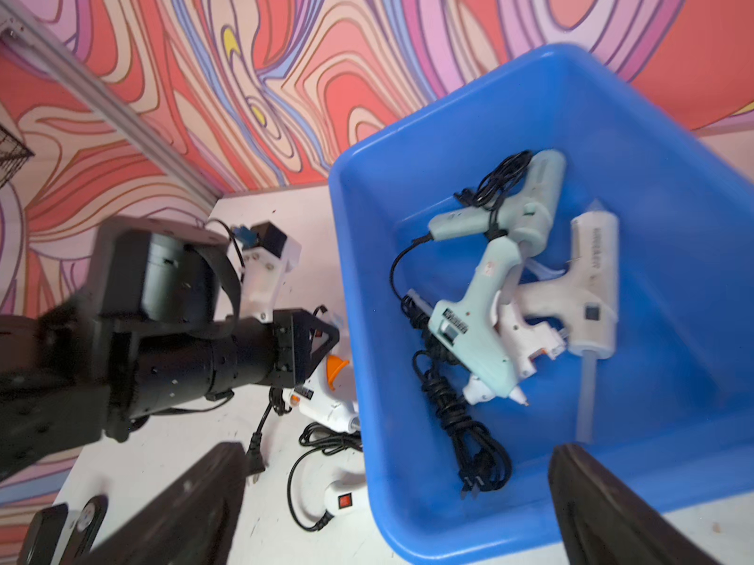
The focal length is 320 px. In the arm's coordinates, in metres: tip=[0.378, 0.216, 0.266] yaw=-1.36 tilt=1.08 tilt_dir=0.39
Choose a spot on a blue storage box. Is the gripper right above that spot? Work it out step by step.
Blue storage box: pixel (734, 407)
Spot straight below the gripper: (489, 492)
Offset right in the image ≈ 0.201 m
Offset up in the image ≈ 0.054 m
Image right, in the arm's axes = (cos(yaw), sin(yaw)) = (cos(-1.36), sin(-1.36)) = (0.209, -0.978)
Image up, in the arm's axes = (-sin(yaw), cos(yaw)) = (0.978, 0.209)
Move = offset right · image right + offset up · image up = 0.201 · (0.209, -0.978) + 0.054 · (0.978, 0.209) = (0.095, -0.185) m
Goal = tip + move = (0.378, 0.216) + (0.095, -0.185) = (0.473, 0.031) m
Length of the move = √(0.095² + (-0.185)²) = 0.208 m
Lined up (within 0.02 m)? 0.208 ≥ 0.02, so no
